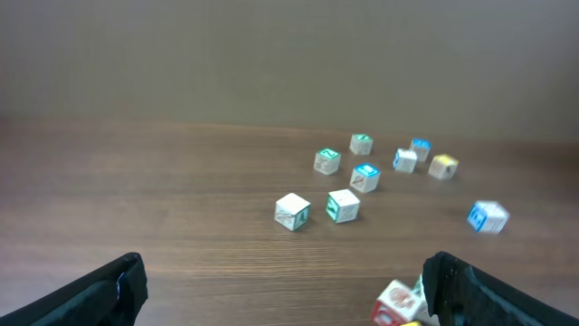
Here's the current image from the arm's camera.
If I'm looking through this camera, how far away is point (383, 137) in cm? Point (383, 137) has a depth from the camera of 63.8 cm.
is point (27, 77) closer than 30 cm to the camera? No
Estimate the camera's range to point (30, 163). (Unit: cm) From the viewpoint of this photo, point (30, 163) is 41.8 cm away.
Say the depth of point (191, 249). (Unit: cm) The scene depth at point (191, 249) is 31.3 cm.
